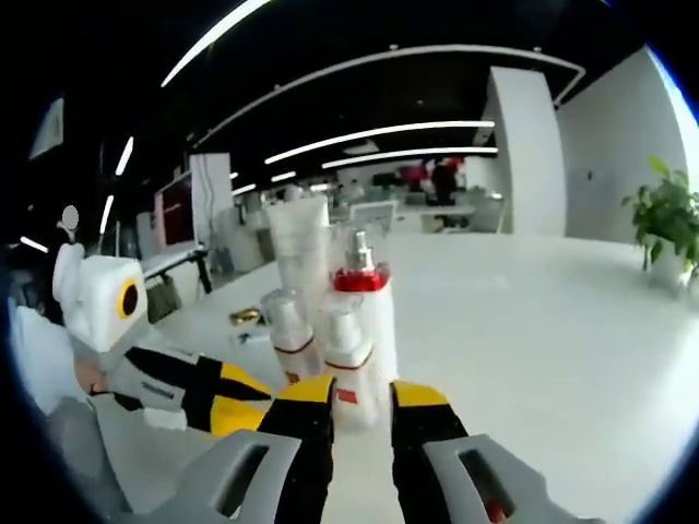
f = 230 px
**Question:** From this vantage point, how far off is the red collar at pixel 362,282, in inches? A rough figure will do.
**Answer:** roughly 6 inches

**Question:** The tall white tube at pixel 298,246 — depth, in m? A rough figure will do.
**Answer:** roughly 0.17 metres

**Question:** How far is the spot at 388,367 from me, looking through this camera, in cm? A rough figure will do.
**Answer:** roughly 18 centimetres

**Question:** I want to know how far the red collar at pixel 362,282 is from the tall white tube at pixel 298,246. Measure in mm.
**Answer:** roughly 57 millimetres

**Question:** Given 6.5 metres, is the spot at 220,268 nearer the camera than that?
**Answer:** yes

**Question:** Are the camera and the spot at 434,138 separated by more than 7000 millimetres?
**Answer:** no

